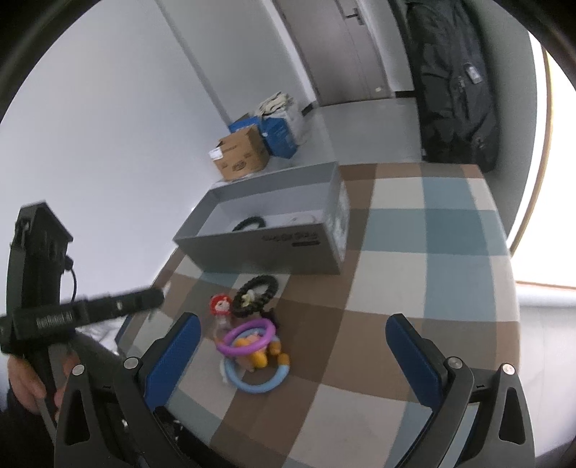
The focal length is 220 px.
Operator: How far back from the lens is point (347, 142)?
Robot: Approximately 137.9 centimeters.
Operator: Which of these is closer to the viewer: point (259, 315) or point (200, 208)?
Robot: Point (259, 315).
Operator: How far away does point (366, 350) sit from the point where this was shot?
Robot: Approximately 13.8 centimeters.
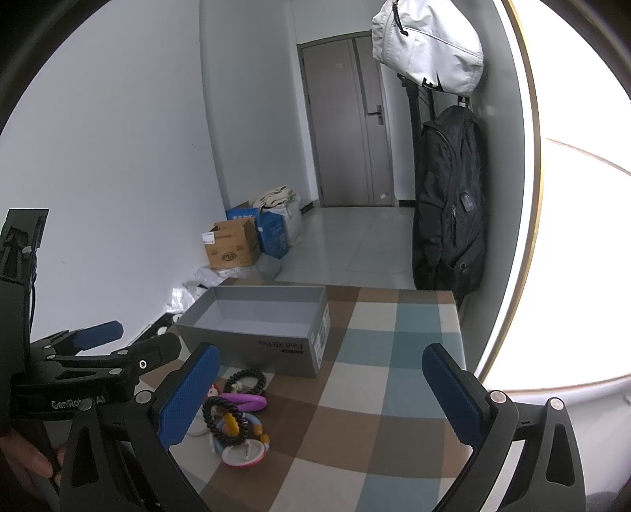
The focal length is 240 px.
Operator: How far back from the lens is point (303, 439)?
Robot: Approximately 18.8 centimeters.
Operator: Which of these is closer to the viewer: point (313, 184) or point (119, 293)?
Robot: Point (119, 293).
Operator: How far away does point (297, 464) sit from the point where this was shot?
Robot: Approximately 16.5 centimeters.
